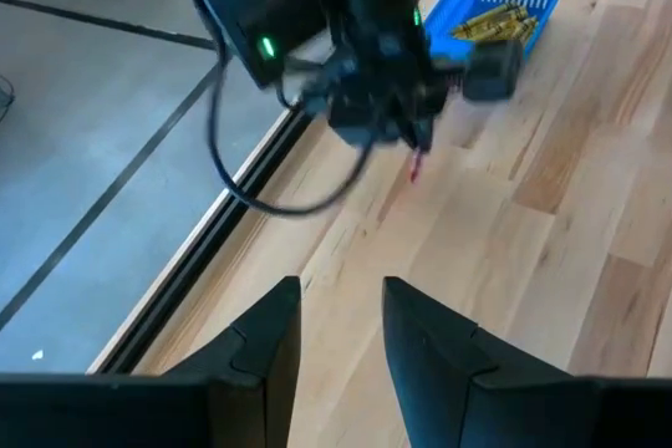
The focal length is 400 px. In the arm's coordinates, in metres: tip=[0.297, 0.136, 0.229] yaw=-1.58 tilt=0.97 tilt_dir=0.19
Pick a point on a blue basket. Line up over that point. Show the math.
Blue basket: at (439, 24)
Where the gripper would land: (411, 424)
Gap right in the picture ≈ 0.091 m
Gap up in the picture ≈ 0.398 m
Picture right, in the arm's axes = (cos(yaw), sin(yaw)) = (cos(-1.58), sin(-1.58)) = (-0.009, -1.000)
Picture up, in the arm's axes = (-sin(yaw), cos(yaw)) = (1.000, -0.009)
Move = gap right × picture right + gap up × picture up = 0.091 × (-0.009, -1.000) + 0.398 × (1.000, -0.009) = (0.397, -0.095) m
Goal = tip + move = (0.297, 0.136) + (0.397, -0.095) = (0.694, 0.041) m
Length of the move = √(0.397² + (-0.095)²) = 0.408 m
Already lined up (within 0.02 m)? 0.408 ≥ 0.02, so no
